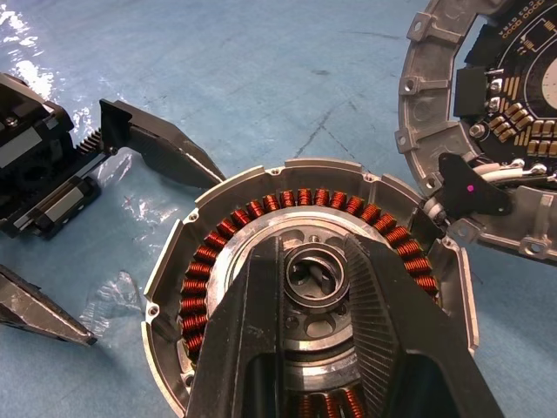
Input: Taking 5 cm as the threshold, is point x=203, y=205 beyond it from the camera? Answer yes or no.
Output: Yes.
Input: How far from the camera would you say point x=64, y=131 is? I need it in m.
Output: 0.140 m.
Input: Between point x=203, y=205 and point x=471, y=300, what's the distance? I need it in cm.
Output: 8.4 cm.
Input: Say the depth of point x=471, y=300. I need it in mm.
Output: 91 mm.
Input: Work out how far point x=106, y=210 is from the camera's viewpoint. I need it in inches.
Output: 6.5 in.
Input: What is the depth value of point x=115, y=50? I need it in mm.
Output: 274 mm.
